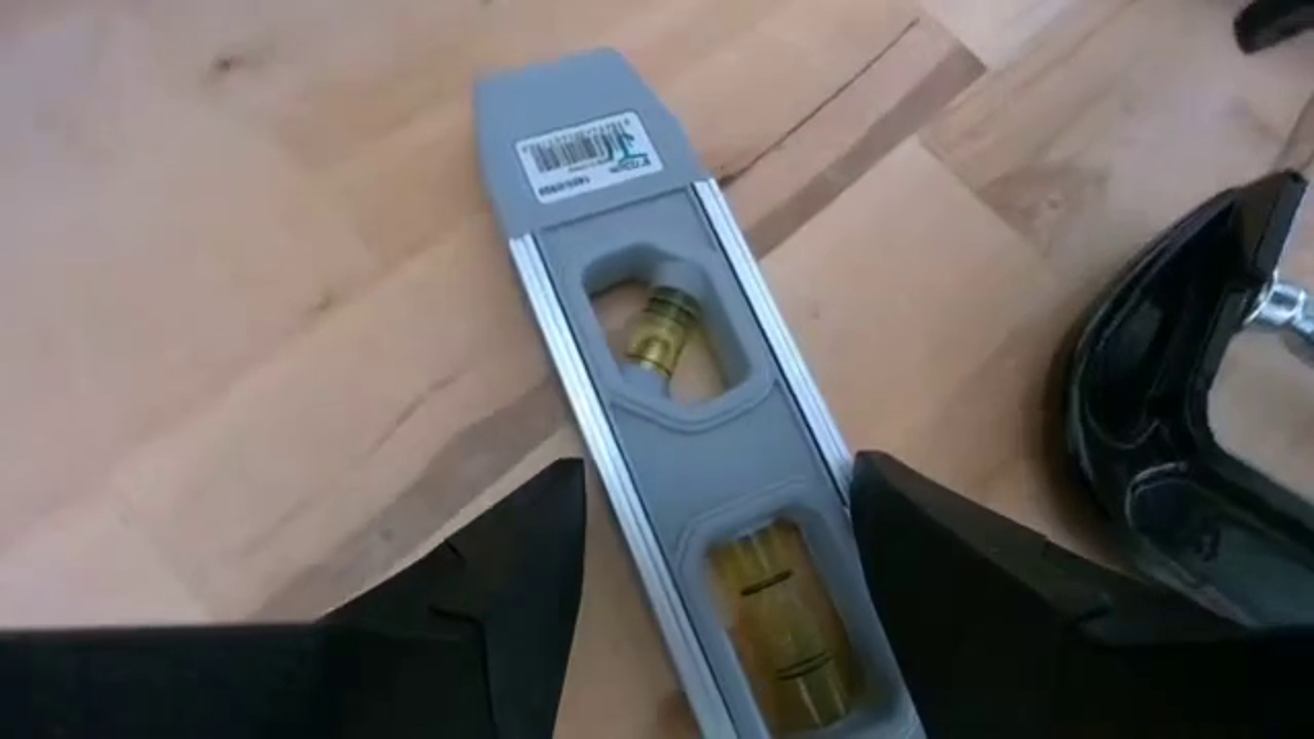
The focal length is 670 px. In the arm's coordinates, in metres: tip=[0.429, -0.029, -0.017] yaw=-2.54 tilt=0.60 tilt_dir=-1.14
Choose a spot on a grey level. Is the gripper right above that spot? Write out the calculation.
Grey level: at (668, 391)
Going straight down, the gripper lands at: (723, 492)
Offset right in the picture ≈ -0.012 m
Offset up in the picture ≈ 0.013 m
Picture right, in the arm's axes = (cos(yaw), sin(yaw)) = (cos(-2.54), sin(-2.54)) = (-0.824, -0.566)
Picture up, in the arm's axes = (-sin(yaw), cos(yaw)) = (0.566, -0.824)
Move = offset right × picture right + offset up × picture up = -0.012 × (-0.824, -0.566) + 0.013 × (0.566, -0.824) = (0.017, -0.004) m
Goal = tip + move = (0.429, -0.029) + (0.017, -0.004) = (0.446, -0.033) m
Length of the move = √(0.017² + (-0.004)²) = 0.017 m
Lined up (within 0.02 m)? 0.017 < 0.02, so yes
